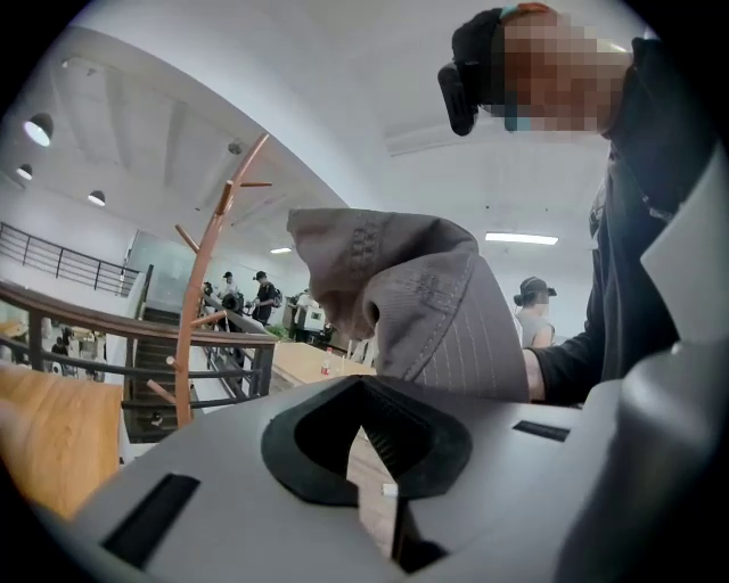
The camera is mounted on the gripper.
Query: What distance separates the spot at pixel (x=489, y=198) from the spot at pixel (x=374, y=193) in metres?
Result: about 1.91 m
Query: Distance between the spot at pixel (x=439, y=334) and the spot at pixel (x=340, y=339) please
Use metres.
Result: about 4.90 m
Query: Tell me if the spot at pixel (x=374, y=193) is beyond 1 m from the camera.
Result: yep
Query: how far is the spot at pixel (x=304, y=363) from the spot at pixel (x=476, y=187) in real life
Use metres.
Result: about 3.09 m
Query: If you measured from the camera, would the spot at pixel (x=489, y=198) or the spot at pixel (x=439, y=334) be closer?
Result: the spot at pixel (x=439, y=334)
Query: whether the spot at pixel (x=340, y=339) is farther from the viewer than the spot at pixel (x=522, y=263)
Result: yep
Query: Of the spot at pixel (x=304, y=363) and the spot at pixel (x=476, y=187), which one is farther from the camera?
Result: the spot at pixel (x=476, y=187)
